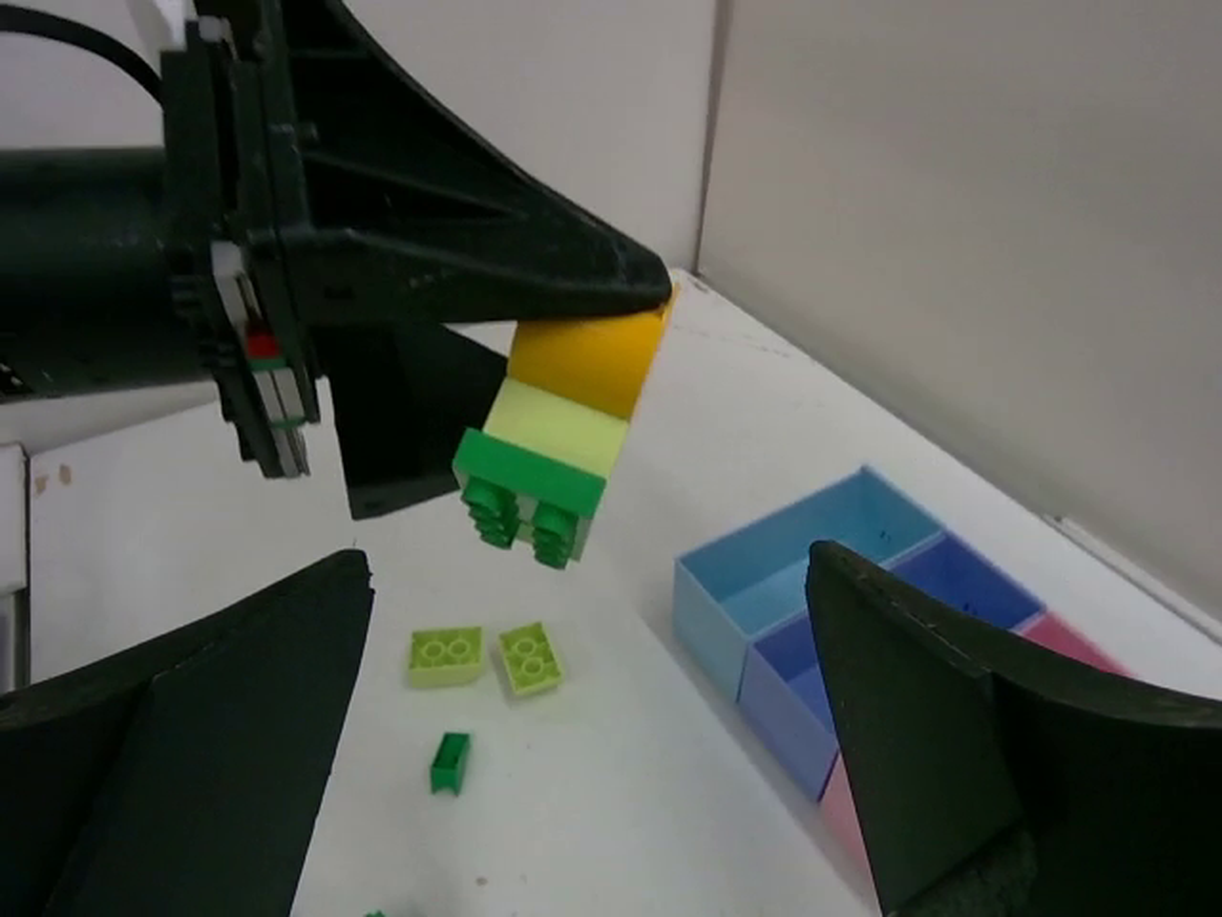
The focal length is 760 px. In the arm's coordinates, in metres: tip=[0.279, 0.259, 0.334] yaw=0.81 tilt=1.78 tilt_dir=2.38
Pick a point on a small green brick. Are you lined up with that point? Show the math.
Small green brick: at (453, 763)
Going straight down, the gripper lands: below the image
Offset right in the image ≈ -0.082 m
Offset up in the image ≈ 0.127 m
Image right, in the arm's axes = (cos(yaw), sin(yaw)) = (cos(0.81), sin(0.81)) = (0.689, 0.724)
Image up, in the arm's axes = (-sin(yaw), cos(yaw)) = (-0.724, 0.689)
Move = offset right · image right + offset up · image up = -0.082 · (0.689, 0.724) + 0.127 · (-0.724, 0.689) = (-0.148, 0.028) m
Target = tip + move = (0.279, 0.259) + (-0.148, 0.028) = (0.131, 0.287) m
Length of the move = √((-0.148)² + 0.028²) = 0.151 m
Lined up (within 0.02 m)? 0.151 ≥ 0.02, so no
